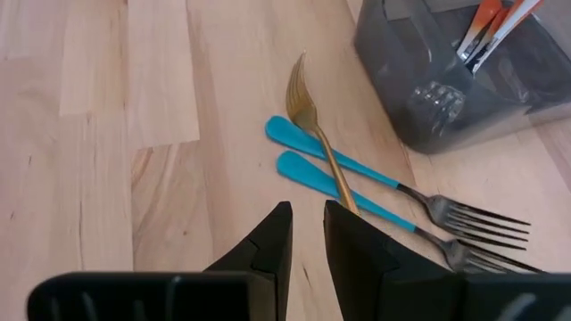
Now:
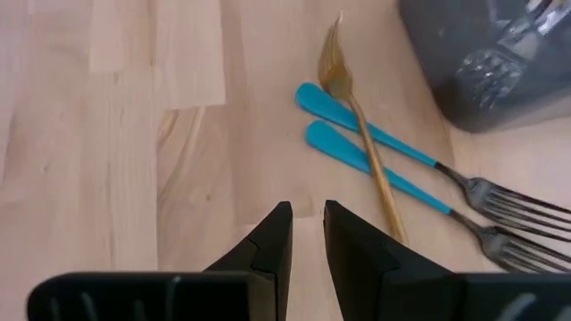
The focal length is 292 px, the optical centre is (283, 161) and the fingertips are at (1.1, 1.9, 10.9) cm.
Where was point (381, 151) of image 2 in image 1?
[348, 176]
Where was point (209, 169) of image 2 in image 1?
[184, 204]
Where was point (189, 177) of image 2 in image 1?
[165, 214]
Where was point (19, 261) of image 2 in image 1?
out of view
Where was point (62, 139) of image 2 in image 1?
[32, 183]
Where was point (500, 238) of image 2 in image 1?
[462, 250]
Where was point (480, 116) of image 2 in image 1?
[433, 139]
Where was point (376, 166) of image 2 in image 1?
[344, 190]
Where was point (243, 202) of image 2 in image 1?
[220, 235]
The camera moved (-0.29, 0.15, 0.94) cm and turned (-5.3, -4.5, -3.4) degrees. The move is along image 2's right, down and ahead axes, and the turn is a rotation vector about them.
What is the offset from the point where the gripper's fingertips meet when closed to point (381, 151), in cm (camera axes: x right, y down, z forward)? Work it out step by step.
Same point in image 1: (348, 176)
Lens distortion: small
With the camera's turn undone = (348, 176) rotated by (5.3, 4.5, 3.4) degrees = (372, 154)
Shift in x = 372 - 381 = -9 px, too small to triangulate
Depth by eye ≈ 18.5 cm
Right of the camera = (x - centre x) × depth / focal length = (381 - 283) × 18.5 / 292 = 6.2 cm
Down from the camera = (y - centre y) × depth / focal length = (151 - 161) × 18.5 / 292 = -0.6 cm
From the fingertips = (right, down, depth) - fingertips = (6.2, -0.6, 18.5) - (1.1, 1.9, 10.9) = (5.1, -2.5, 7.6) cm
If I closed now, would that point be between the fingertips? no
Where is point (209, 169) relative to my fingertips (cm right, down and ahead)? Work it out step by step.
Same point in image 1: (184, 204)
Lens distortion: small
With the camera's turn undone = (184, 204) rotated by (5.3, 4.5, 3.4) degrees = (208, 171)
Shift in y = 171 - 169 = 2 px, too small to triangulate
Depth by eye ≈ 17.9 cm
Right of the camera = (x - centre x) × depth / focal length = (209 - 283) × 17.9 / 292 = -4.5 cm
Down from the camera = (y - centre y) × depth / focal length = (169 - 161) × 17.9 / 292 = 0.5 cm
From the fingertips = (right, down, depth) - fingertips = (-4.5, 0.5, 17.9) - (1.1, 1.9, 10.9) = (-5.6, -1.4, 7.0) cm
If I closed now, would that point be between the fingertips? no
